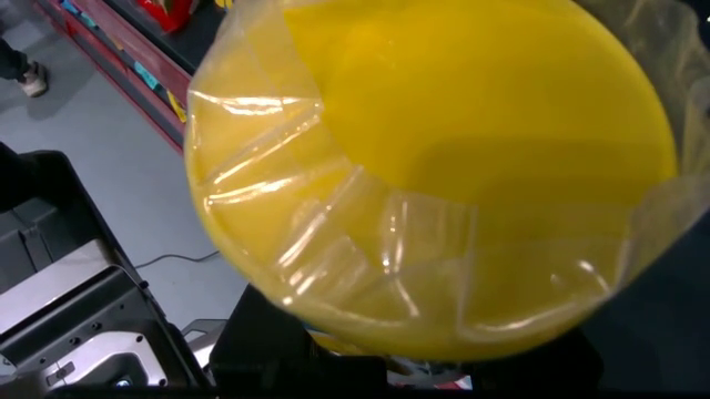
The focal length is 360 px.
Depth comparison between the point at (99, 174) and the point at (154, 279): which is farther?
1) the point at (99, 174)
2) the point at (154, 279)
1
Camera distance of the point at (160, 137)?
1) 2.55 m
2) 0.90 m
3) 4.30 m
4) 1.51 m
4
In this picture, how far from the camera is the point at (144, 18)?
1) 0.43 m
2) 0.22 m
1
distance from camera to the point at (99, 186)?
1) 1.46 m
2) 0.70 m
1
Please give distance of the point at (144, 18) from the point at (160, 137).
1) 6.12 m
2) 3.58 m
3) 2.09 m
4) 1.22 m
4
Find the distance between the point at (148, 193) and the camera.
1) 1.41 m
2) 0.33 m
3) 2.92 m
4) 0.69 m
1
